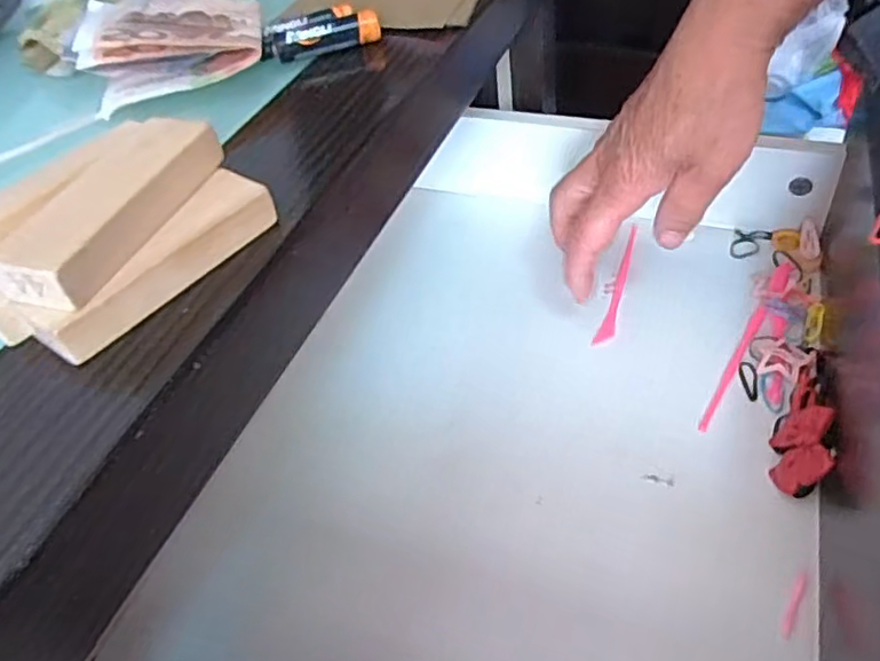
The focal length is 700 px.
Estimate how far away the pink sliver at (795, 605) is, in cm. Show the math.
Edge pixels: (805, 572), (784, 637)
True span ≈ 2.9 cm
Span in pixels = √((805 − 784)² + (637 − 572)²) = 68 px
Distance from the camera = focal length × true span ÷ span in pixels = 700 × 2.9 ÷ 68 = 29.9 cm
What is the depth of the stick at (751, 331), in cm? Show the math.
Edge pixels: (787, 261), (705, 432)
True span ≈ 10.5 cm
Span in pixels = √((787 − 705)² + (432 − 261)²) = 190 px
Distance from the camera = focal length × true span ÷ span in pixels = 700 × 10.5 ÷ 190 = 38.7 cm
